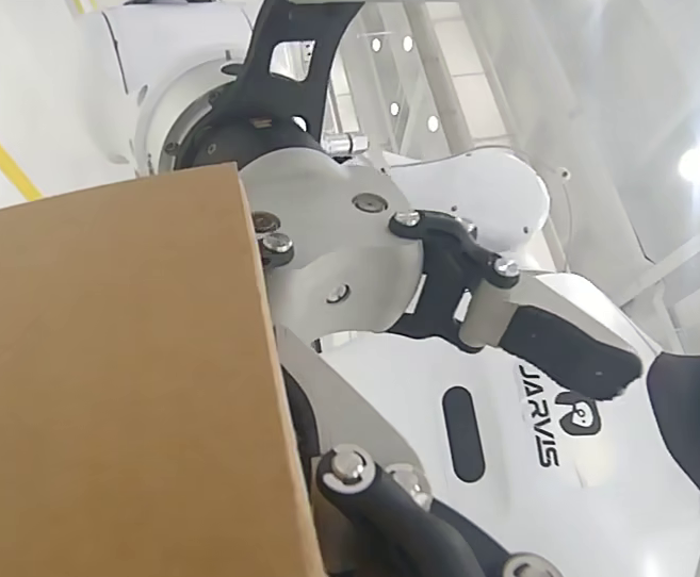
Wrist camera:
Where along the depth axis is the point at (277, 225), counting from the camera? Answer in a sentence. The distance between the lens and the point at (277, 225) is 154 mm.
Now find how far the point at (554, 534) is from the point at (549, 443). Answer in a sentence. The distance of the point at (549, 443) from the point at (554, 534) is about 61 mm.
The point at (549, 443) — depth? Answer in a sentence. In camera coordinates, the point at (549, 443) has a depth of 353 mm.
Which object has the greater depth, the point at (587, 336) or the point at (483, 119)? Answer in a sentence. Out of the point at (587, 336) and the point at (483, 119), the one further from the camera is the point at (483, 119).
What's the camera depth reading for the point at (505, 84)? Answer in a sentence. Seen from the camera, the point at (505, 84) lies at a depth of 6467 mm.
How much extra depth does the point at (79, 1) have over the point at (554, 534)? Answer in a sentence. Along the optical axis, the point at (79, 1) is offset behind the point at (554, 534) by 2534 mm.
